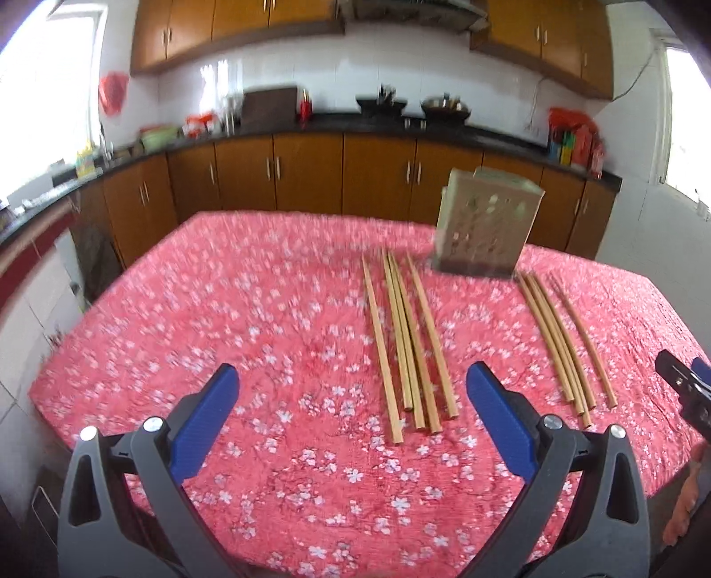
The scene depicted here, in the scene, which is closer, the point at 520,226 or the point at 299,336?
the point at 299,336

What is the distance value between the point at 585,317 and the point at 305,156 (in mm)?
1330

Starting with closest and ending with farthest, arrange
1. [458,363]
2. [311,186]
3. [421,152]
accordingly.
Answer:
[458,363], [421,152], [311,186]

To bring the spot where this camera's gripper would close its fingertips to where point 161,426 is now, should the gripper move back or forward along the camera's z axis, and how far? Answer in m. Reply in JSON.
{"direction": "back", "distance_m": 0.072}

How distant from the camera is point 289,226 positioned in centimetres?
44.6

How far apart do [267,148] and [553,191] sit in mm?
1622

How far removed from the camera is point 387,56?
4.223 ft

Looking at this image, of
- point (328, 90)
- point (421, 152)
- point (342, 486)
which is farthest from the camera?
point (328, 90)

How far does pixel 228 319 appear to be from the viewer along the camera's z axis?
0.849 ft

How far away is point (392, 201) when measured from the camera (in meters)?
1.372

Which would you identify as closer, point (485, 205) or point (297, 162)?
point (485, 205)

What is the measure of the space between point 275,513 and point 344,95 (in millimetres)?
1963

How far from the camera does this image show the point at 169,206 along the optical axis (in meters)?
1.373

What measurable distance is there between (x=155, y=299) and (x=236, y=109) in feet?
5.965

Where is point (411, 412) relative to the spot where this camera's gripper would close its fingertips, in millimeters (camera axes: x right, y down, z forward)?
(43, 58, 58)

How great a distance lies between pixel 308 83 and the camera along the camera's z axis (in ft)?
4.682

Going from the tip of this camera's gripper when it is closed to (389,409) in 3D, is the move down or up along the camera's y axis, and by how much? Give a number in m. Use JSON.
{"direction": "down", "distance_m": 0.054}

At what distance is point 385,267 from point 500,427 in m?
0.282

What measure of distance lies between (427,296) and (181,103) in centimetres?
238.0

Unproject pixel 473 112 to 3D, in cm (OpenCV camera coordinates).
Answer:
(81.5, -121.5, 145.2)

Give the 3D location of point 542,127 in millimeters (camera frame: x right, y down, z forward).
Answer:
(1399, -1212, 1399)

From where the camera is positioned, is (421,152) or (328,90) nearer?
(421,152)

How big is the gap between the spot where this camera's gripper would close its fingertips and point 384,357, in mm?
104

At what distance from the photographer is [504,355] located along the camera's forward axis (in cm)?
23.4

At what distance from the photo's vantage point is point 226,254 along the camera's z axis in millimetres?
364

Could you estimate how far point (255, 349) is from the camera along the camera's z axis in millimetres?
231

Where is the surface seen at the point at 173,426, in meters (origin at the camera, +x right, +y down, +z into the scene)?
(-0.055, 0.041, 0.062)
